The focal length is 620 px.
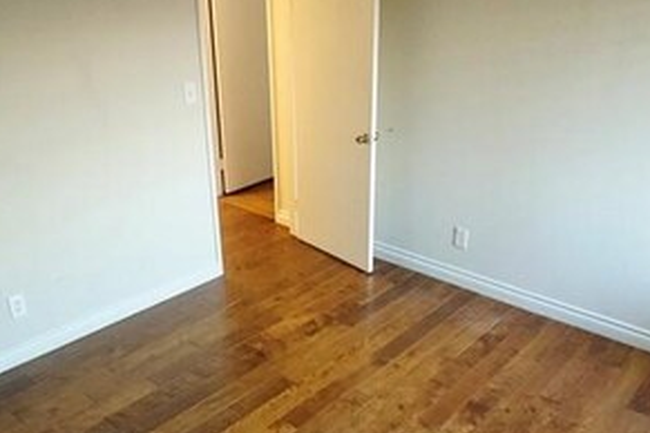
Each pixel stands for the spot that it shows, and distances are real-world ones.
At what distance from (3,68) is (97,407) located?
5.00ft

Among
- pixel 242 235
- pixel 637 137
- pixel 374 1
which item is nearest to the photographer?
pixel 637 137

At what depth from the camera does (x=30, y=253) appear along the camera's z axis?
3.05 meters

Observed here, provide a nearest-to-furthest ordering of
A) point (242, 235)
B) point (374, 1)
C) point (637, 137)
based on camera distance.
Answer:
point (637, 137), point (374, 1), point (242, 235)

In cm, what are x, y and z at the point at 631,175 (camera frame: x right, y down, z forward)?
(148, -19, 297)

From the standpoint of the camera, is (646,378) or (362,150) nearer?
(646,378)

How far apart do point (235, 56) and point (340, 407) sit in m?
3.30

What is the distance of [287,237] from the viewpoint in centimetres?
456

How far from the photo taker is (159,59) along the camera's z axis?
10.8ft

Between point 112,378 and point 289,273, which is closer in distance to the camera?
point 112,378

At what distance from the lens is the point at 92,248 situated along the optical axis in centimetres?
329

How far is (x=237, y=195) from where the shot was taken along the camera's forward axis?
5.45 meters

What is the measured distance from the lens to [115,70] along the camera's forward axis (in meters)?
3.13

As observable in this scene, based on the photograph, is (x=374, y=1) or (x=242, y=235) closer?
(x=374, y=1)

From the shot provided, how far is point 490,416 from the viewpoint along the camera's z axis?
8.77ft

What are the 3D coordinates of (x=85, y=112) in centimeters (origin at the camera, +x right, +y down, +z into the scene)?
(-114, -49, 307)

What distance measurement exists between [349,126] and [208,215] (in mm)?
1009

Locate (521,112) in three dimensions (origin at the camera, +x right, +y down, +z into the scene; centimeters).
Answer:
(103, -54, 326)

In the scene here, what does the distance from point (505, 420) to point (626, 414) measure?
21.6 inches

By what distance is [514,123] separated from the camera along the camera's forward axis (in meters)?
3.30

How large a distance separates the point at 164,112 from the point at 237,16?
1.97m

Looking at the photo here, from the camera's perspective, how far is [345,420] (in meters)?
2.66

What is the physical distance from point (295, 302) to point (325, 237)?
0.72 meters
